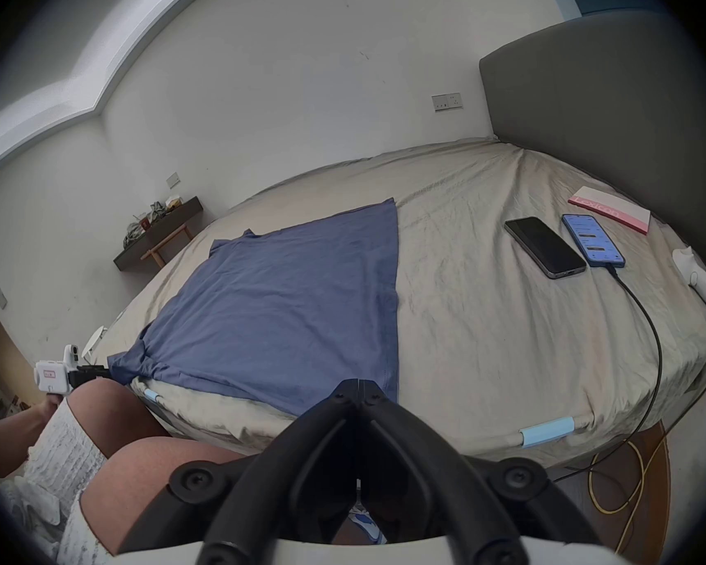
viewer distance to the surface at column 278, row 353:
29 centimetres
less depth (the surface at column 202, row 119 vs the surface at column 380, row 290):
the surface at column 380, row 290
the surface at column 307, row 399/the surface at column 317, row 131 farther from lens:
the surface at column 317, row 131
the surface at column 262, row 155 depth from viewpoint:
140 centimetres
